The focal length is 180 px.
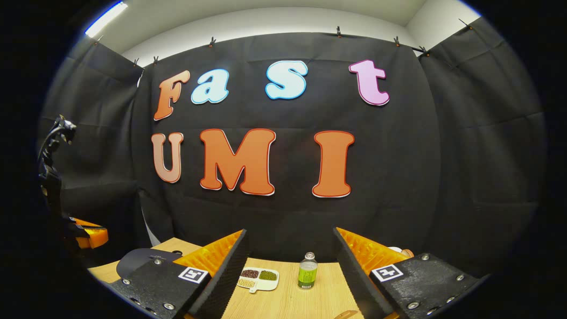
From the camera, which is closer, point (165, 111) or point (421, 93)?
point (421, 93)

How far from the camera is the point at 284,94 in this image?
2.203 feet

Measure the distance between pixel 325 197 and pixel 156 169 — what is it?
876 mm

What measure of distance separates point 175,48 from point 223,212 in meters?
1.542

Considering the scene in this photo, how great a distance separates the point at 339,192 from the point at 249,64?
30.10 inches

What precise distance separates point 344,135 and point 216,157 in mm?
541

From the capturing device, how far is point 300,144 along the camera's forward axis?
0.663 m

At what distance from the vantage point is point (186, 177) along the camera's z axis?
737 millimetres

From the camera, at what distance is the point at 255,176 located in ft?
2.270

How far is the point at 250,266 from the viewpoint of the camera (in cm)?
59.0

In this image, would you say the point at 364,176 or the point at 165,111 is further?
the point at 165,111

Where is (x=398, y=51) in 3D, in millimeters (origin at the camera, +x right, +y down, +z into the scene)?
(627, -672, 605)

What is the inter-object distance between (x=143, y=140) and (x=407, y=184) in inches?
52.48

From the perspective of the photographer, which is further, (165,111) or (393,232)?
(165,111)

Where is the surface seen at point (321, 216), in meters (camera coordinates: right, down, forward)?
(0.153, 0.264, 0.655)

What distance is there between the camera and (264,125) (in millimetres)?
682

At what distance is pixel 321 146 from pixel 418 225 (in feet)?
2.123

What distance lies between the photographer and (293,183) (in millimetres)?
670

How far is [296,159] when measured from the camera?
667 mm

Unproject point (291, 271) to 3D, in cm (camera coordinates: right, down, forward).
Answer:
(2.5, 51.8, 56.5)

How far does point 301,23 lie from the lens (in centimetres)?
82.7
